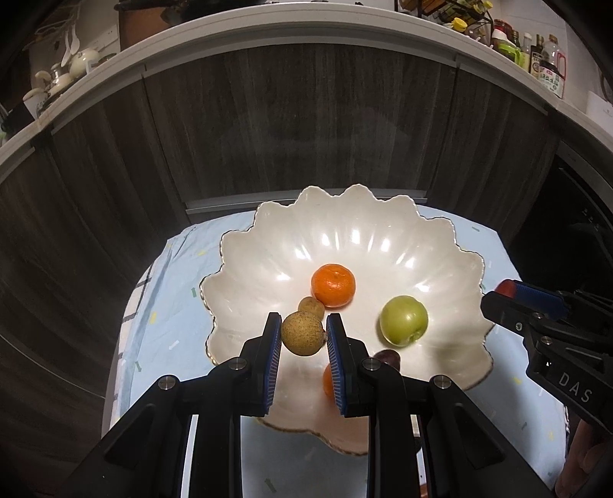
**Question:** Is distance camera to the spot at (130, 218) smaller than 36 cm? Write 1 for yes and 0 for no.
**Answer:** 0

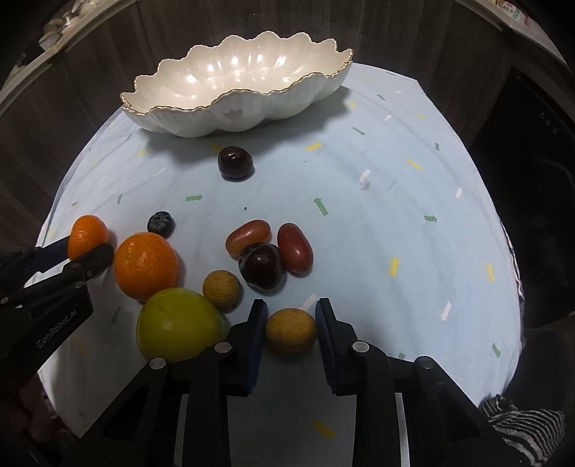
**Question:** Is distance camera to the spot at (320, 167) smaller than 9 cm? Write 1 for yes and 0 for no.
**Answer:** 0

